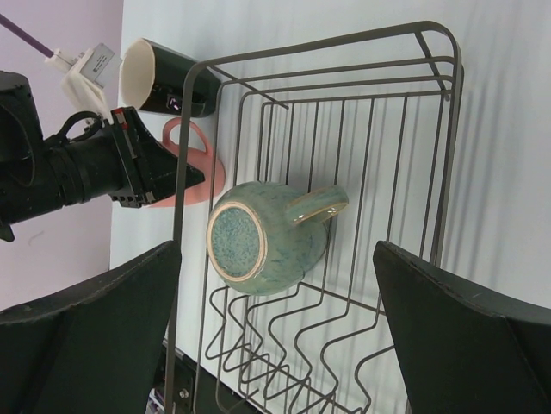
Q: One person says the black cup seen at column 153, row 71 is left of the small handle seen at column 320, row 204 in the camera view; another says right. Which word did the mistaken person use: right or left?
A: right
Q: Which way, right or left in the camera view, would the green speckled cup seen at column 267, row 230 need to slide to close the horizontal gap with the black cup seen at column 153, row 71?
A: left
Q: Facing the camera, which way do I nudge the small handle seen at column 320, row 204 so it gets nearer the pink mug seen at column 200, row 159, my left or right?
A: right
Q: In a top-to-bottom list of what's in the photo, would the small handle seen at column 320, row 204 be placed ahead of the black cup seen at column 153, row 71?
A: no
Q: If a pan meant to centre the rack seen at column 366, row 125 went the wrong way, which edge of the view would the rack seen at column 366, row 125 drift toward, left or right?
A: right
